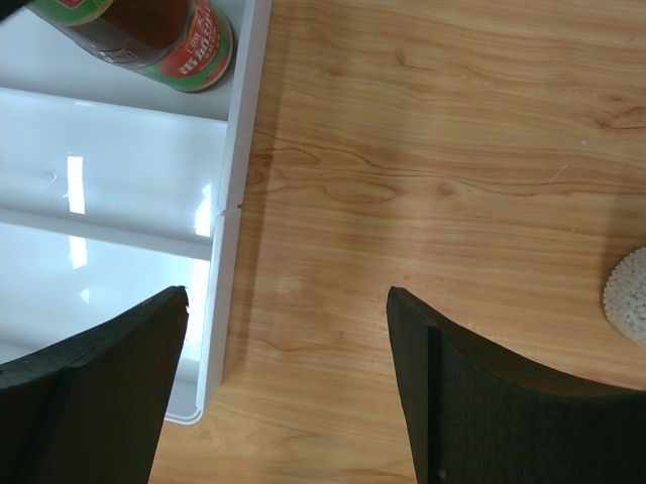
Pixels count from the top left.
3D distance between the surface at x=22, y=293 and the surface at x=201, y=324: 0.134 m.
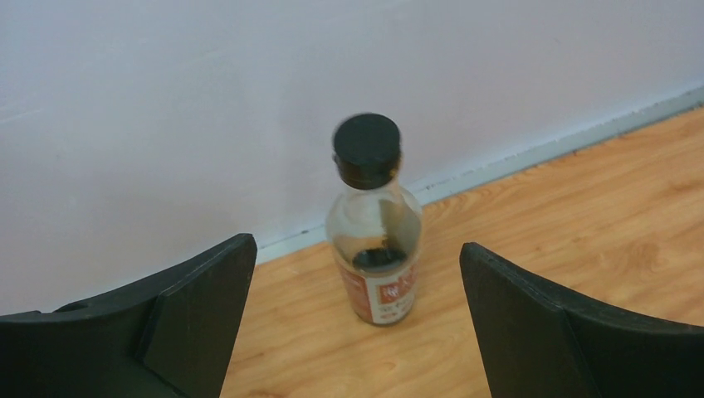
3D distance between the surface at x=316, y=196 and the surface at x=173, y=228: 0.144 m.
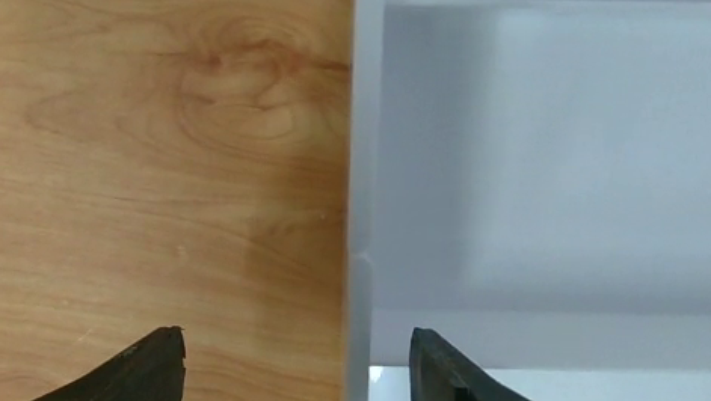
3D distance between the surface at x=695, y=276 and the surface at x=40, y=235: 0.183 m.
